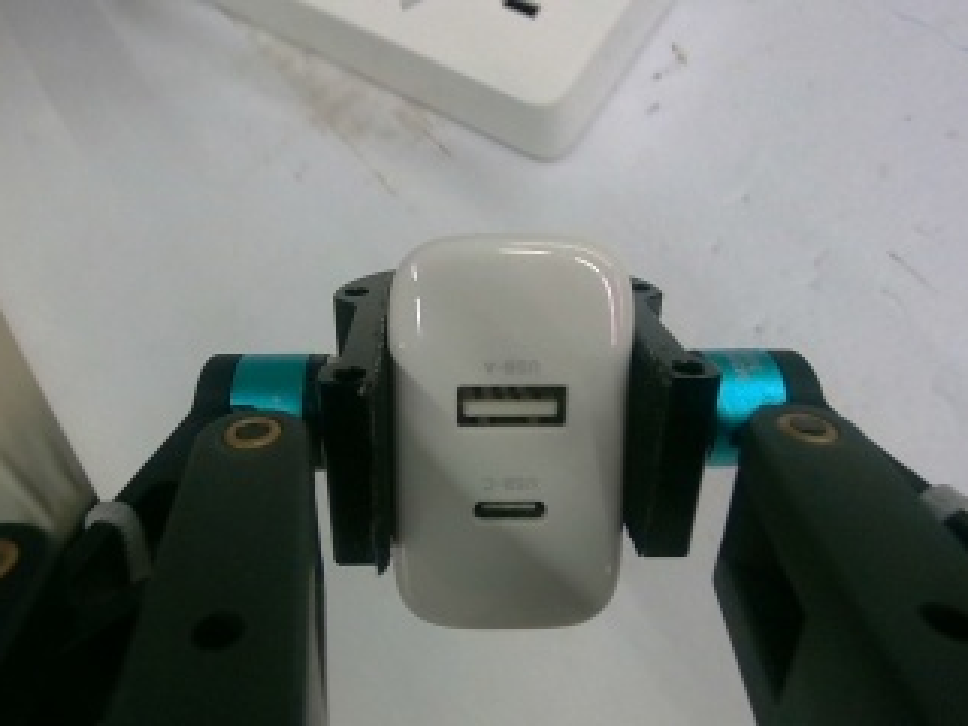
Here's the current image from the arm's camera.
<question>Would the white charger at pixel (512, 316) be narrow enough to fit between fingers spread 2 cm apart? (yes/no)</question>
<answer>No.</answer>
<question>Along the camera's depth axis, is the power strip closer or farther than the white charger?</question>
<answer>Farther.</answer>
<question>The white charger stays where it is. Does the power strip need to move up or down in the image to get there?</question>
<answer>Down.</answer>
